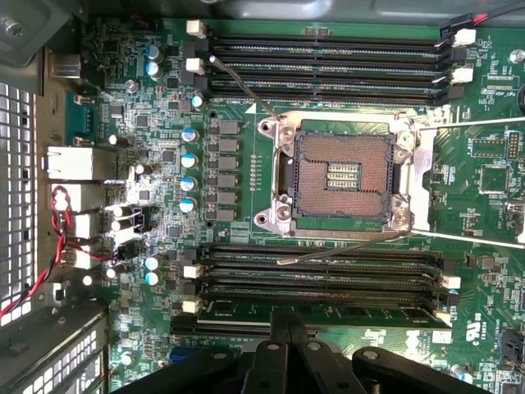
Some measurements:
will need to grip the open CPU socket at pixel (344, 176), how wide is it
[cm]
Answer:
Roughly 8.6 centimeters
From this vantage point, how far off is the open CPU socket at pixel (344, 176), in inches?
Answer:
Roughly 7.6 inches
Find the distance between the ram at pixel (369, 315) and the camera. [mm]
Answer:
Roughly 182 millimeters
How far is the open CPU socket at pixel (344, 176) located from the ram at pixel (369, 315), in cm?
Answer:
Roughly 8.2 centimeters
